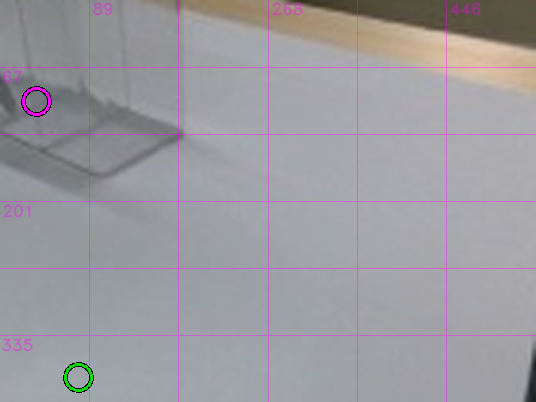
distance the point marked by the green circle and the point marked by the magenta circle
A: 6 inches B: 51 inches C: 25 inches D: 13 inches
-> A: 6 inches
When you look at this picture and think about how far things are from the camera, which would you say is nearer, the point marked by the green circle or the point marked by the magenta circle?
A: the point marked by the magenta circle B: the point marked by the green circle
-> B: the point marked by the green circle
